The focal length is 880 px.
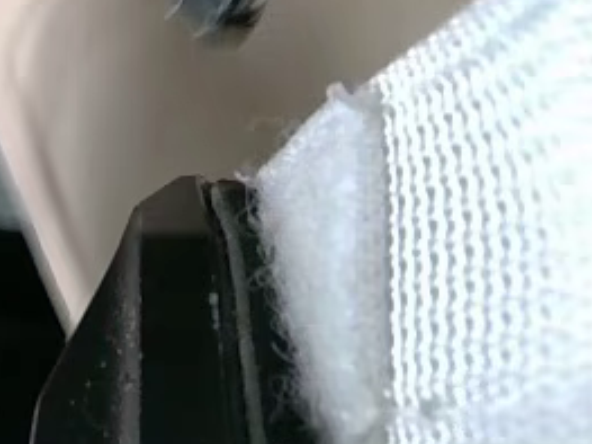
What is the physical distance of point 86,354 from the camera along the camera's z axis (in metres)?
0.063

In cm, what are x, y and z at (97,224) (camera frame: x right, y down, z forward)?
(-5.6, 0.1, 24.3)

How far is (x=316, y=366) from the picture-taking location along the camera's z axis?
6.3 centimetres

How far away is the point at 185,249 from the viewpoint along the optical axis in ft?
0.223

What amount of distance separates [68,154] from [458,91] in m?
0.212

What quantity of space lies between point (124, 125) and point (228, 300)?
186 mm

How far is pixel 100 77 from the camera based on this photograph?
0.842ft

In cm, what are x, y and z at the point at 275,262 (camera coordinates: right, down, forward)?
(-0.2, 0.3, 6.8)

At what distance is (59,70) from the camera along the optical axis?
27.4 centimetres

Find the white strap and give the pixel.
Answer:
(570,251)

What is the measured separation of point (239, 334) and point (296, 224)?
1.0 cm

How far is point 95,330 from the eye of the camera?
0.064m

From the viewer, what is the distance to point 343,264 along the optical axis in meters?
0.064

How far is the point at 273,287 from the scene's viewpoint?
6.7 centimetres
